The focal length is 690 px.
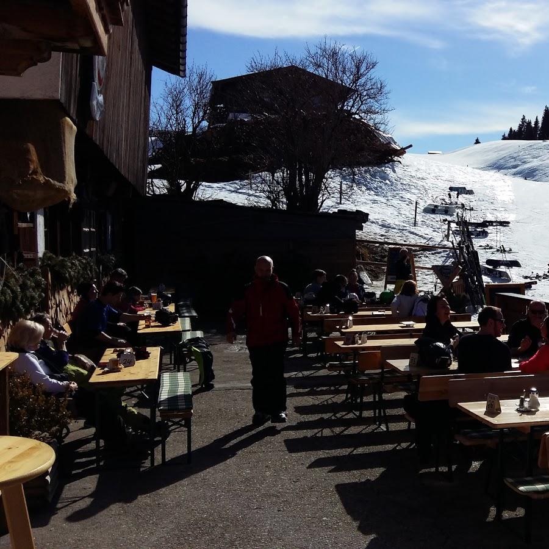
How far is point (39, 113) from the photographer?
6.49 metres

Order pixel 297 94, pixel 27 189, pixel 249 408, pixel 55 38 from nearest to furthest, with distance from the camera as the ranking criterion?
pixel 55 38 → pixel 27 189 → pixel 249 408 → pixel 297 94

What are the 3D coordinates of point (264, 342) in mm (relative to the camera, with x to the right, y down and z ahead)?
(-109, 735, 7484)

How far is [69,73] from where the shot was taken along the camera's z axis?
677 cm

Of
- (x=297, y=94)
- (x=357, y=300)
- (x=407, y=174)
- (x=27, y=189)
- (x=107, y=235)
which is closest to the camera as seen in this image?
(x=27, y=189)

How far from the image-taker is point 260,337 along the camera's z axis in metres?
7.49

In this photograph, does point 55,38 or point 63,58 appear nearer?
point 55,38

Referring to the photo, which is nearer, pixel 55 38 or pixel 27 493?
pixel 55 38

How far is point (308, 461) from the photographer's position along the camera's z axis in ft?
20.6

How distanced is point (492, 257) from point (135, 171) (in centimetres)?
1830

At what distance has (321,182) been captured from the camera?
2516cm

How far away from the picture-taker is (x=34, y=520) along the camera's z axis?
5.02 m

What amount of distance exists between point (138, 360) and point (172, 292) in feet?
34.7

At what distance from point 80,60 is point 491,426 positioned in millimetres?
5626

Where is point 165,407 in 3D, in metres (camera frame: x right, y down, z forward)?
(-0.98, 1.20, 6.25)

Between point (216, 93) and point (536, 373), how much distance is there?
2951cm

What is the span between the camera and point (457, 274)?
14812 millimetres

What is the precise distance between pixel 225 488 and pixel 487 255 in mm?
26092

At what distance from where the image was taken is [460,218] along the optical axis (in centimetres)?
2484

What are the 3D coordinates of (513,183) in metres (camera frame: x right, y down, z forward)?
(19.83, -7.50, 57.34)

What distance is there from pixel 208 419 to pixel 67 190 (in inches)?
117

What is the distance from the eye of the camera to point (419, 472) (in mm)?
6012
